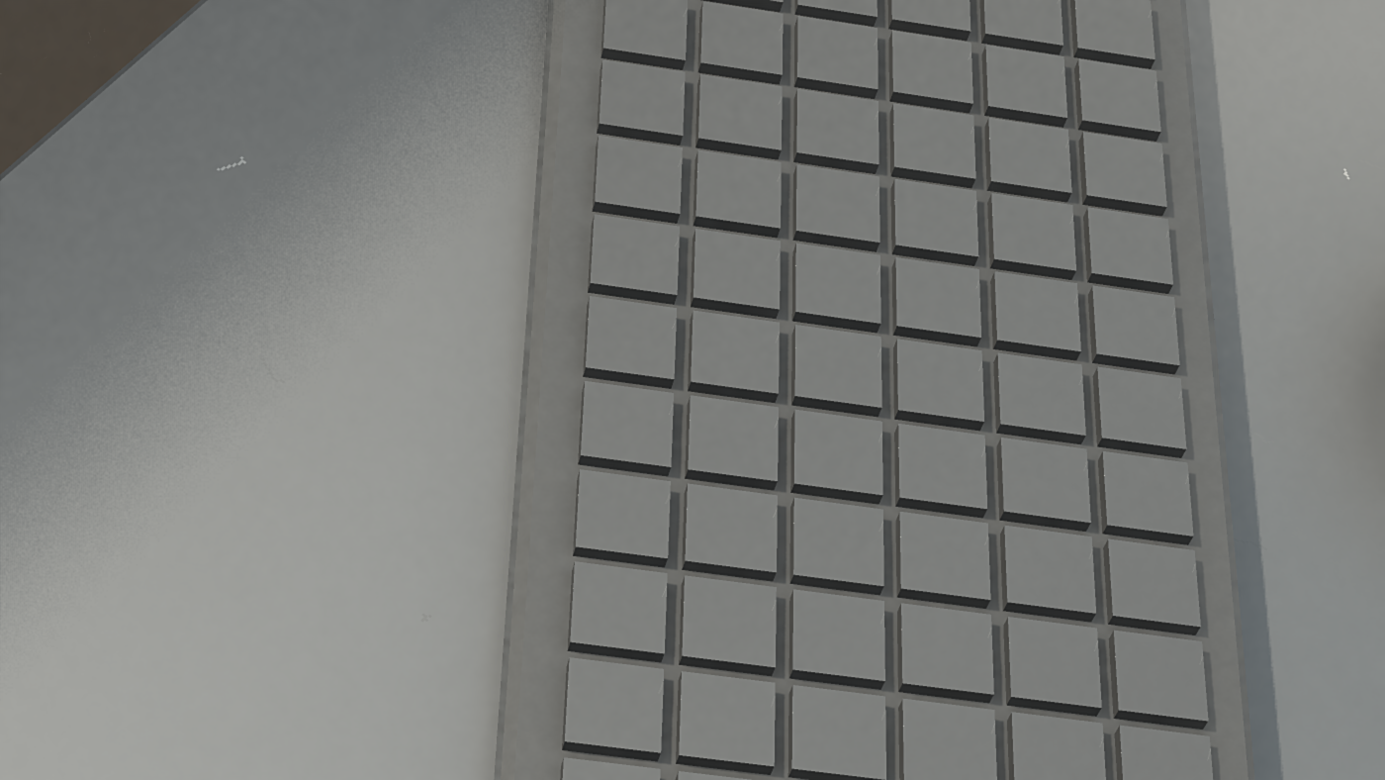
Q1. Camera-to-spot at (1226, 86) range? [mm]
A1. 663 mm

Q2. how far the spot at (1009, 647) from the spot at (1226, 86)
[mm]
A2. 165 mm

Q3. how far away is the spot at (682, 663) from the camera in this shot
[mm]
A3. 539 mm

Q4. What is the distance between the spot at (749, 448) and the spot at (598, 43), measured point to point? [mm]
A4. 98 mm

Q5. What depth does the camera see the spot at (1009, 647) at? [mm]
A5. 551 mm

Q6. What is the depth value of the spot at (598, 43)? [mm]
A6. 617 mm

